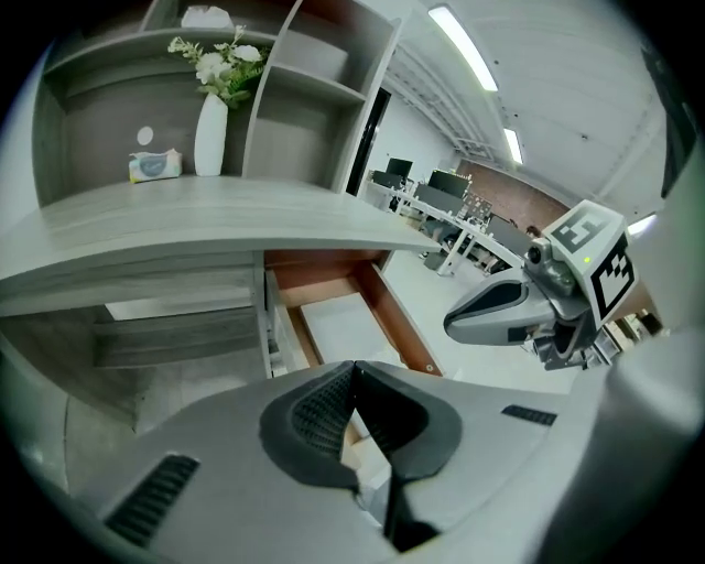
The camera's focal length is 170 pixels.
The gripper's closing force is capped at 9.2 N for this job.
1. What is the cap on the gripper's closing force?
The closing force is capped at 9.2 N.
2. Which sits further from the lens, point (x=333, y=221) or point (x=477, y=219)?
point (x=477, y=219)
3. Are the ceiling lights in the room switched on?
Yes, they are.
4. Point (x=440, y=144) — depth? (Unit: cm)
approximately 327.3 cm
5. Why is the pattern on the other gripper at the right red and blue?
The pattern on that gripper is actually black and white, not red and blue.
6. At what distance from the camera does the spot seen at (x=396, y=323) appear? (Unit: cm)
approximately 27.9 cm
7. Tell which is farther away: point (x=412, y=329) or point (x=474, y=175).
point (x=474, y=175)
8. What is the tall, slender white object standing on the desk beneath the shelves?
It is a vase.
